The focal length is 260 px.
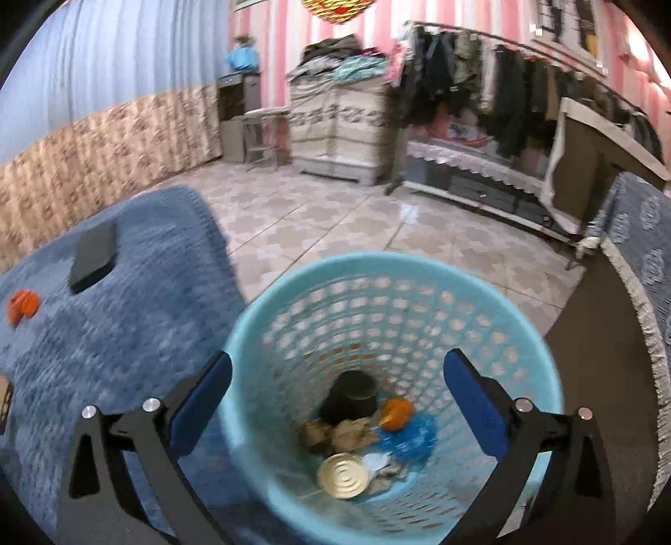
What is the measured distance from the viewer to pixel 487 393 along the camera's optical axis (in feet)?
0.230

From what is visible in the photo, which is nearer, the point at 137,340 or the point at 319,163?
the point at 137,340

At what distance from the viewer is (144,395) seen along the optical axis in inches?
5.02

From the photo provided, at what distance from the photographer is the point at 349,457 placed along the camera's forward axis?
259 mm

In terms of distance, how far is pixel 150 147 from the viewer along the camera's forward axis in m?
1.847

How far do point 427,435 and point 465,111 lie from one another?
212.9cm

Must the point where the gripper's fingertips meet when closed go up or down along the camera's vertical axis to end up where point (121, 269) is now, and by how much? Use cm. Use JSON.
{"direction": "up", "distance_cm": 4.3}

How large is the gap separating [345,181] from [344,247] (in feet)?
3.218

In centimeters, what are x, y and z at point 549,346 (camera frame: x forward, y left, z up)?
(59.2, -68.0, -22.8)

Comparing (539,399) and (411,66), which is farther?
(411,66)

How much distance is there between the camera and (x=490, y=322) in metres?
0.217

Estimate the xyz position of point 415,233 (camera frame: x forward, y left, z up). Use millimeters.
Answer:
(1338, -424, 225)

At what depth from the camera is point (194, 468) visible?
100mm

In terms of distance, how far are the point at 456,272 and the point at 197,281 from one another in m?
0.260

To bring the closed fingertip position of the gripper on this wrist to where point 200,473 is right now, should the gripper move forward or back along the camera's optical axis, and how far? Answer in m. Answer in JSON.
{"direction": "back", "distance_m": 0.031}

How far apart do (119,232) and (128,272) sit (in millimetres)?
124

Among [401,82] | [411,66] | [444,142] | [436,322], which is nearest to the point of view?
[436,322]

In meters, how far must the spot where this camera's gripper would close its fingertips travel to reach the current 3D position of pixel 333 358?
0.186

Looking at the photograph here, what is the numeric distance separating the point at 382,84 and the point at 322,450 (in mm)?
1889

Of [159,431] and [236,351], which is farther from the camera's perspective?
[236,351]

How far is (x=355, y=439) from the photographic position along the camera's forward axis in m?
0.258

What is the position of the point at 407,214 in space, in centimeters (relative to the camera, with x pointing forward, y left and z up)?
(153.3, -43.6, 38.1)

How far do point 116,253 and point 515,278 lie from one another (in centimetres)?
143.0

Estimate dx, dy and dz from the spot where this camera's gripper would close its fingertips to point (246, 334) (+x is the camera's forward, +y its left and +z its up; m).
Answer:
(0.042, 0.064, -0.005)

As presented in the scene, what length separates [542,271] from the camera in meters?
1.125

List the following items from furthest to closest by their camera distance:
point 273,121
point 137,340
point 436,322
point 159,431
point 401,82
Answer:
point 273,121
point 401,82
point 436,322
point 137,340
point 159,431

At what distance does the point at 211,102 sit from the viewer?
214.3cm
